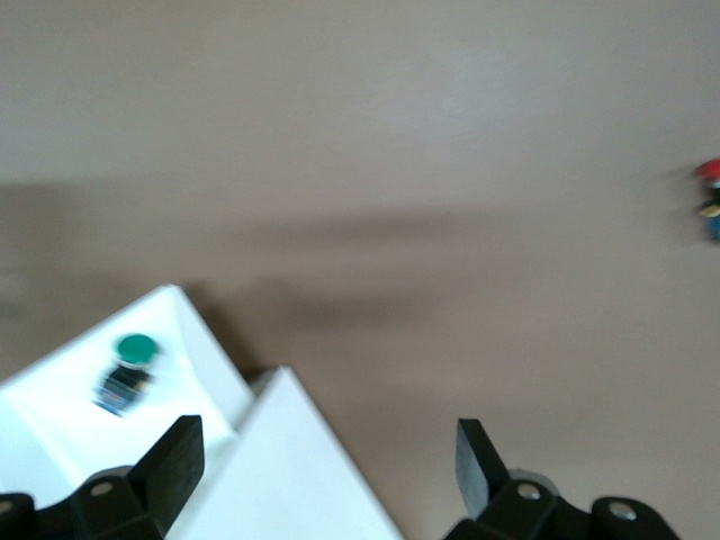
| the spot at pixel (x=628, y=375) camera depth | 46.9 cm. |
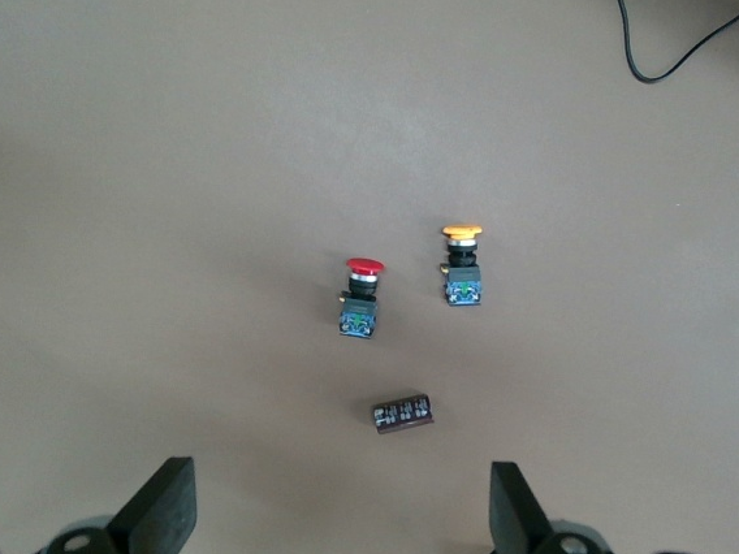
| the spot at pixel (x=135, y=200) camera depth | 53.4 cm. |
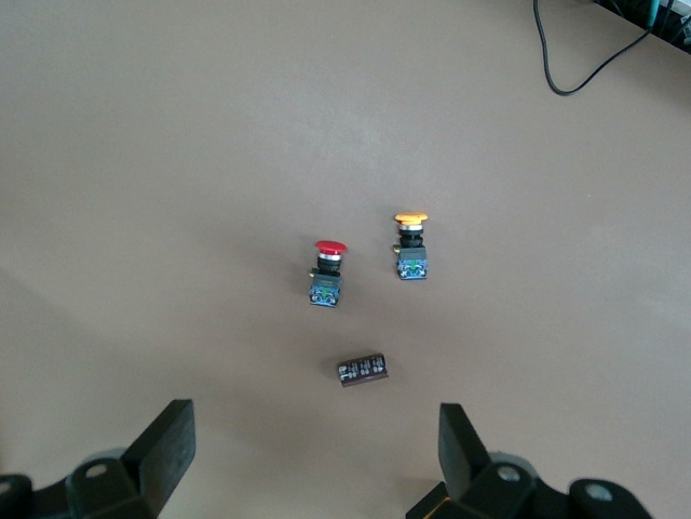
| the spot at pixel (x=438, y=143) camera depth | 51.4 cm. |
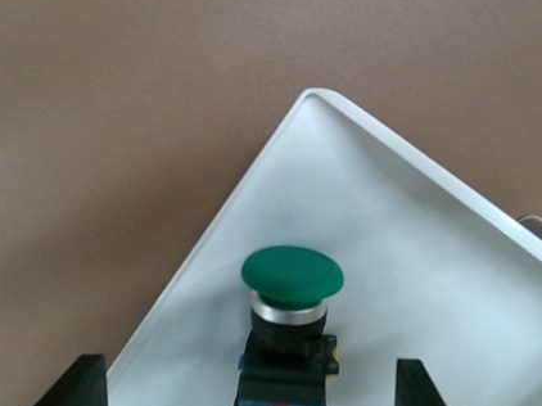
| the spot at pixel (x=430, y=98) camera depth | 26.4 cm. |
